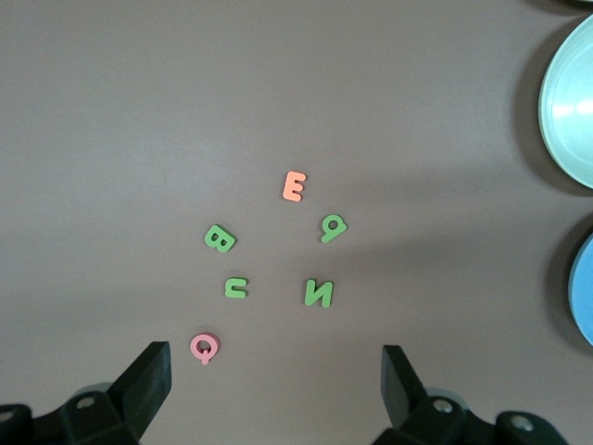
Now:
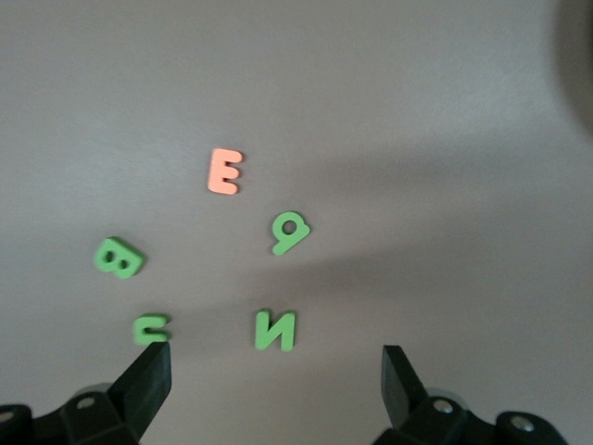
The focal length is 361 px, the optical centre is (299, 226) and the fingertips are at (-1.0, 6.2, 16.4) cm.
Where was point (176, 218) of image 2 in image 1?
[259, 214]
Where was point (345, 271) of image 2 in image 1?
[368, 256]
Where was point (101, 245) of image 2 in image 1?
[209, 229]
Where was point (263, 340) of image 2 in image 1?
[310, 299]
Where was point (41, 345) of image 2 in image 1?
[162, 293]
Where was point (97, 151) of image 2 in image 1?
[212, 168]
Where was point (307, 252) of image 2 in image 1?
[343, 242]
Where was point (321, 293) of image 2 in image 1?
[351, 270]
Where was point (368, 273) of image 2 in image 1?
[384, 259]
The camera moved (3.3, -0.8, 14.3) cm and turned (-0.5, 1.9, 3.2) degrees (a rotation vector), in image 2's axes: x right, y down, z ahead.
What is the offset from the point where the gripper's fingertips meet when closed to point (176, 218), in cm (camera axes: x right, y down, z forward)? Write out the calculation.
Match in image 1: (259, 214)
Lens distortion: small
Corrected for the turn = (259, 214) rotated by (0.5, -1.9, -3.2) degrees = (246, 213)
Shift in x = 246 - 176 = 70 px
Pixels from centre = 246 - 299 = -53 px
Depth = (focal length * move right - pixels from centre * move ahead) / shift = (361 * 3.3 - (-53) * 14.3) / 70 = (1191.3 - (-757.9)) / 70 = 1949.2 / 70 = 27.8 cm
Right of the camera = (x - centre x) * depth / focal length = (176 - 299) * 27.8 / 361 = -9.5 cm
Down from the camera = (y - centre y) * depth / focal length = (218 - 226) * 27.8 / 361 = -0.6 cm
Offset = (right, down, depth) - fingertips = (-9.5, -0.6, 27.8) - (-1.0, 6.2, 16.4) = (-8.5, -6.8, 11.4) cm
Between the fingers? no
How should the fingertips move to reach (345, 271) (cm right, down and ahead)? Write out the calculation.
Match in image 1: (368, 256)
Lens distortion: small
Corrected for the turn = (368, 256) rotated by (0.5, -1.9, -3.2) degrees = (357, 249)
Shift in y = 249 - 271 = -22 px
Pixels from centre = 249 - 226 = 23 px
Depth = (focal length * move down - pixels from centre * move ahead) / shift = (361 * (-0.8) - 23 * 14.3) / (-22) = (-288.8 - 328.9) / (-22) = -617.7 / (-22) = 28.1 cm
Right of the camera = (x - centre x) * depth / focal length = (345 - 299) * 28.1 / 361 = 3.6 cm
Down from the camera = (y - centre y) * depth / focal length = (271 - 226) * 28.1 / 361 = 3.5 cm
Offset = (right, down, depth) - fingertips = (3.6, 3.5, 28.1) - (-1.0, 6.2, 16.4) = (4.6, -2.7, 11.7) cm
Between the fingers? no
